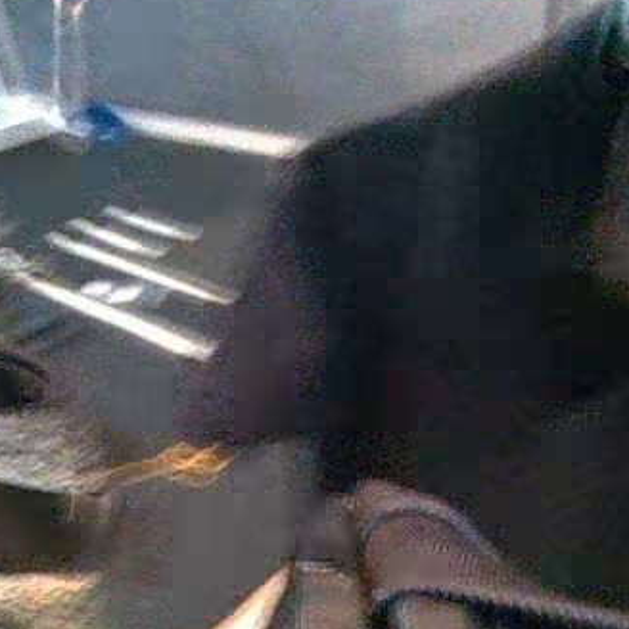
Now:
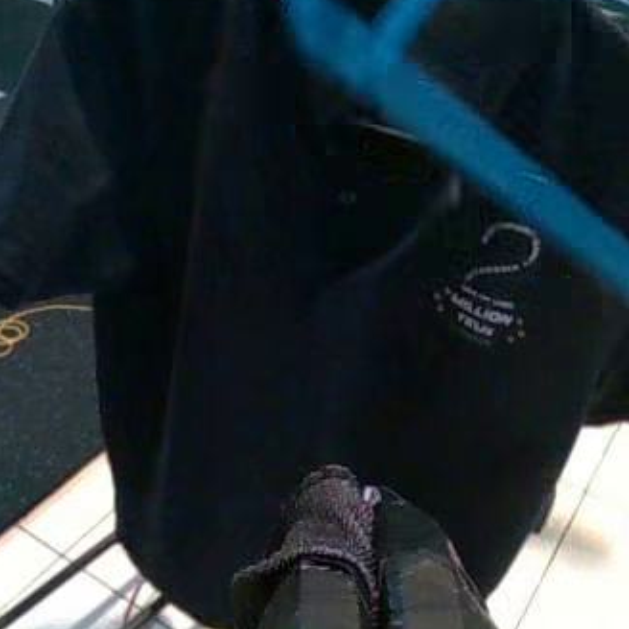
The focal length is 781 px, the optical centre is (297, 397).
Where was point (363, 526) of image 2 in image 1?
on the gripper
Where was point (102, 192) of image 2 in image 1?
[312, 363]
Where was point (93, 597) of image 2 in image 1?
out of view
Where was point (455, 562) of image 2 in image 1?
on the gripper
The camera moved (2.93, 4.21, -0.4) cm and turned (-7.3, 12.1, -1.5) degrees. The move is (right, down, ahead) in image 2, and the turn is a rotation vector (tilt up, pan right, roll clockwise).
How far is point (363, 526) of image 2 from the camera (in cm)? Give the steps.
Same point in image 1: it moves with the camera, so can't triangulate
Depth: about 9.1 cm
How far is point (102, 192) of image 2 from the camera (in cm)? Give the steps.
Same point in image 1: (312, 363)
Lens distortion: small
Without the rotation = (312, 363) rotated by (7.3, -12.1, 1.5) degrees = (146, 258)
Parallax in y = 258 - 192 = 66 px
Pixels from centre = 258 - 397 = -139 px
Depth = (focal length * move down - pixels from centre * move ahead) / parallax = (781 * 4.21 - (-139) * (-0.4)) / 66 = (3288.01 - 55.6) / 66 = 3232.41 / 66 = 49.0 cm
